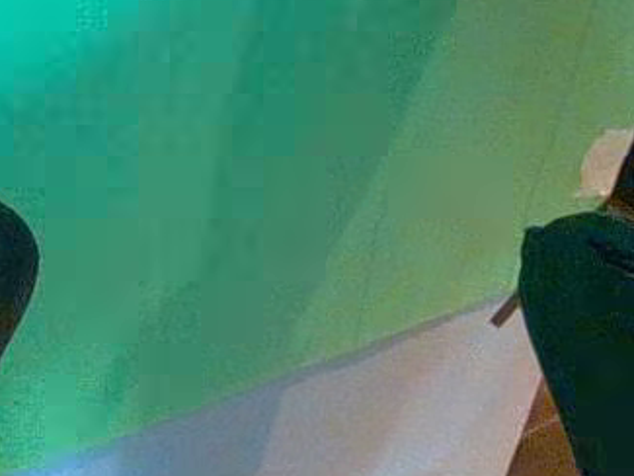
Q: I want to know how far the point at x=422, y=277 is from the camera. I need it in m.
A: 0.455 m
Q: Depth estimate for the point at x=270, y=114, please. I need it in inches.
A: 12.7 in
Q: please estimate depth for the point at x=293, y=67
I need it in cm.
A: 31.6 cm
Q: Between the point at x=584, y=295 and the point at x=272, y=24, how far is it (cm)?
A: 22.9 cm
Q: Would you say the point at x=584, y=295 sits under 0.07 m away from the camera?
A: no
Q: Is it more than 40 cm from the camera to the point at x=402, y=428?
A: yes
